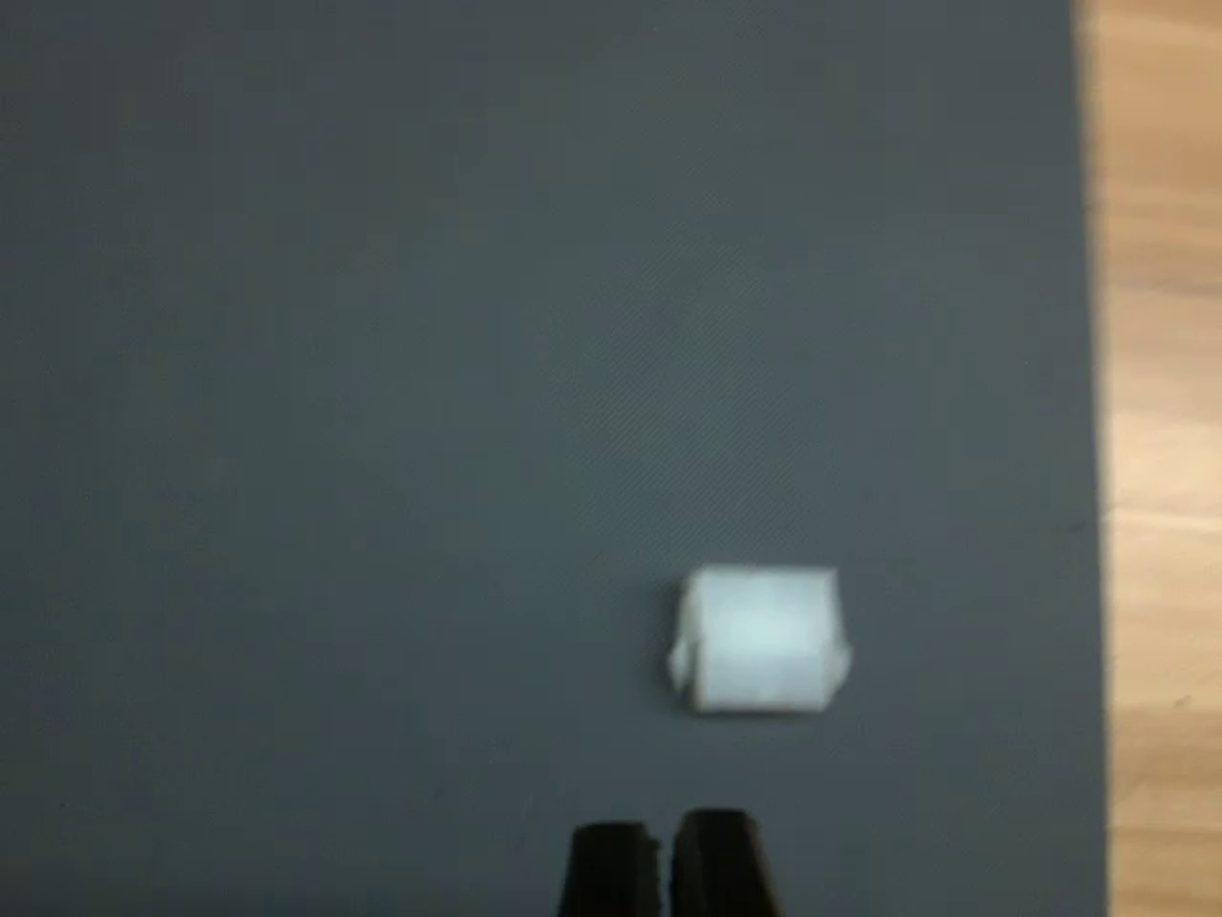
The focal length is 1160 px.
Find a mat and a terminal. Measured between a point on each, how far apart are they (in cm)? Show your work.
Mat: at (384, 383), depth ≈ 21.5 cm
Terminal: at (758, 640), depth ≈ 20.4 cm
Gap across the image ≈ 8.2 cm
Depth gap = 21.5 − 20.4 = 1.1 cm
Straight-line distance = √(gap across the image² + depth gap²) = √(8.2² + 1.1²) = 8.3 cm
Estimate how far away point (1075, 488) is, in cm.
23.2
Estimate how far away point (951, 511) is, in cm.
22.7
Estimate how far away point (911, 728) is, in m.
0.218
